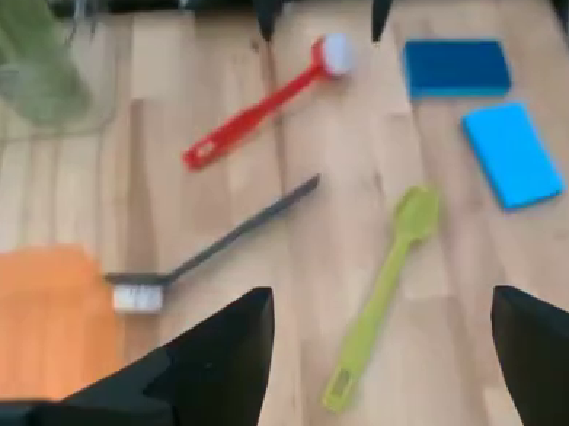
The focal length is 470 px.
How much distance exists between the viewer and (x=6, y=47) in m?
0.407

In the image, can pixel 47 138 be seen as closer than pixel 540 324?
No

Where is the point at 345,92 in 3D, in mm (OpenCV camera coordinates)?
(64, -123, 482)

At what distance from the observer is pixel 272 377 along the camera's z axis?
36.9 cm

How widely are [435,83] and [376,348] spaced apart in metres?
0.273

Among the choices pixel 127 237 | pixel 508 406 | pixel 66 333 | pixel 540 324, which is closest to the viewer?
pixel 540 324

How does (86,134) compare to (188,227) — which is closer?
(188,227)

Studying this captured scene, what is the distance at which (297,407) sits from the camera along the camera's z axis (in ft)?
1.176

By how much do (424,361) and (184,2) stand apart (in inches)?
16.68

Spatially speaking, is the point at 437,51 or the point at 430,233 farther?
the point at 437,51

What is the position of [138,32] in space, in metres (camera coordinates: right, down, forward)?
(-0.152, -0.191, 0.528)

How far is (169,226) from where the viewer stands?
16.95 inches

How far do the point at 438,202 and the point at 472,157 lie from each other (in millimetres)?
90

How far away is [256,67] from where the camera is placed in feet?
1.644

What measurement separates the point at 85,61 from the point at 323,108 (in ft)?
0.816

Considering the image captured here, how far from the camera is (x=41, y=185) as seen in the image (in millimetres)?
455

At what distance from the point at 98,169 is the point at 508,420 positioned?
1.363 feet

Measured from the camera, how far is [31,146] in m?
0.473

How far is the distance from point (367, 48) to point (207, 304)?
12.37 inches

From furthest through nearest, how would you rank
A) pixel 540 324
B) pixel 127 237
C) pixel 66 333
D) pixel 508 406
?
pixel 127 237 → pixel 66 333 → pixel 508 406 → pixel 540 324

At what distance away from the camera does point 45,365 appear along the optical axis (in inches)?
15.17

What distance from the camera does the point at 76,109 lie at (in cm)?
47.7

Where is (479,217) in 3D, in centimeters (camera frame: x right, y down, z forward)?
(18.0, 0.4, 41.5)
